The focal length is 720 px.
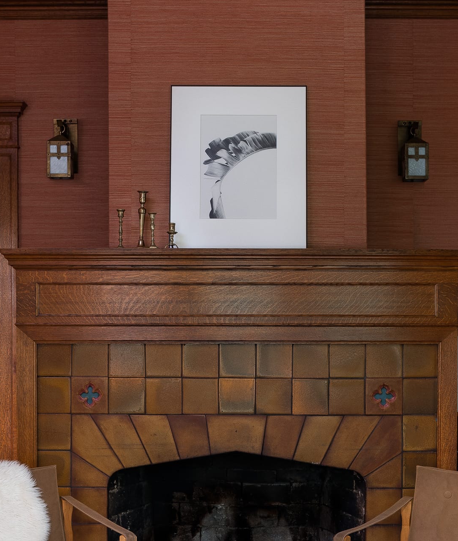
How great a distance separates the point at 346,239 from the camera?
322cm

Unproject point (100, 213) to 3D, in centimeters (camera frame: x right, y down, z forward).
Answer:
(-64, -28, 364)

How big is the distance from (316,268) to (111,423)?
1.10 metres

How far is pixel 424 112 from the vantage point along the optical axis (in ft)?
12.3

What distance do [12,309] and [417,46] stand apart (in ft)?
7.99

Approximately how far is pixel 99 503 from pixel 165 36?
2079 millimetres

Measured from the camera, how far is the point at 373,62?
3.76 metres

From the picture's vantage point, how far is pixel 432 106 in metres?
3.74

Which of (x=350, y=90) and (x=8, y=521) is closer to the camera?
(x=8, y=521)

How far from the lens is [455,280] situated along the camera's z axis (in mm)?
3105

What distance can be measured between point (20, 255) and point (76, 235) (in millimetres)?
599

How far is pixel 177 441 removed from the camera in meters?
3.07

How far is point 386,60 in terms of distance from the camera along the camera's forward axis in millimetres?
3755

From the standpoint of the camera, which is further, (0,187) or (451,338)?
(0,187)

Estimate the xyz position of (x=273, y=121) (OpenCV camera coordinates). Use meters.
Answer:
(0.20, -0.66, 3.30)

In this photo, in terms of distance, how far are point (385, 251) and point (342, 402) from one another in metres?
0.67

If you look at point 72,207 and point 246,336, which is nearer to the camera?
point 246,336

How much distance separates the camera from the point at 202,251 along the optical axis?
3017mm

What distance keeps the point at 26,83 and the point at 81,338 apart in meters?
1.45

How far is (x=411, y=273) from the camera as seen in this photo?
10.1 ft

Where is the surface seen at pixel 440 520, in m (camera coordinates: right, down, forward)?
(0.83, 0.97, 2.75)
